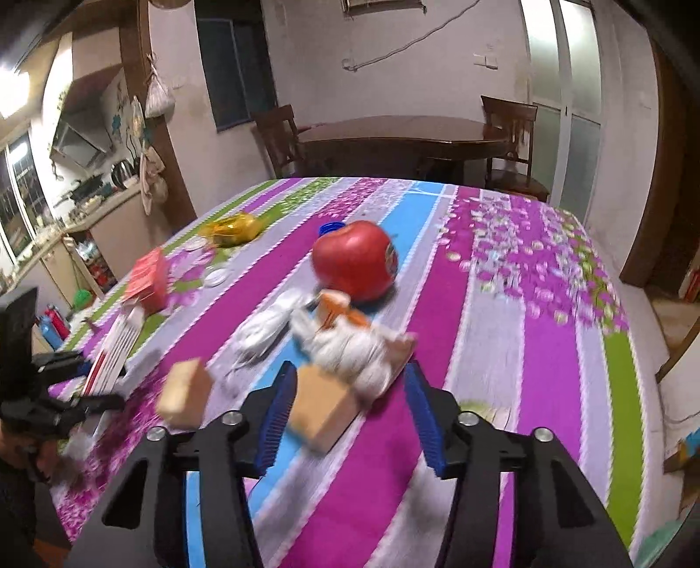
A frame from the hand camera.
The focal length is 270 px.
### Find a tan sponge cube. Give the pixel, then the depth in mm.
(322, 411), 139 mm

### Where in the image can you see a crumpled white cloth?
(350, 350)

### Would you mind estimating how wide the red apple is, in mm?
70 mm or so.

